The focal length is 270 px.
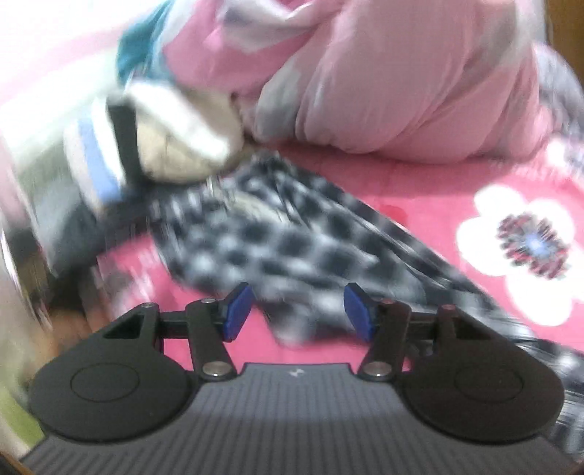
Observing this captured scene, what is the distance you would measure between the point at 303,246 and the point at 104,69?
0.969m

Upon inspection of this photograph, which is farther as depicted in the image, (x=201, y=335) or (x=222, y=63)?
(x=222, y=63)

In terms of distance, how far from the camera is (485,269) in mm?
276

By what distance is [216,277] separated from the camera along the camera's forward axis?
1.050 ft

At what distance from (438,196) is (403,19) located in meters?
0.273

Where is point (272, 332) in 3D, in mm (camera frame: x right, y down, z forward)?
(-25, 107, 269)

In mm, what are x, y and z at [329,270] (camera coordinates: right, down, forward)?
(36, 46, 302)

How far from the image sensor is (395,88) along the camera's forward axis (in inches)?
10.18

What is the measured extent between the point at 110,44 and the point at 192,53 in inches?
26.99

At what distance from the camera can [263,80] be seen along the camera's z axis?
0.371 m

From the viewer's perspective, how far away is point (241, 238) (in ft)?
1.173

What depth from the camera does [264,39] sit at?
0.985ft

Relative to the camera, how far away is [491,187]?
37.4 cm

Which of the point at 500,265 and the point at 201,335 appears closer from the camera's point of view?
the point at 201,335

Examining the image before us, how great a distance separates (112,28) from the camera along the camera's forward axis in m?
0.635

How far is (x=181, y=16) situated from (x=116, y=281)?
455mm

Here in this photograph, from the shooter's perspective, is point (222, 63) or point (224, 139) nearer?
point (222, 63)
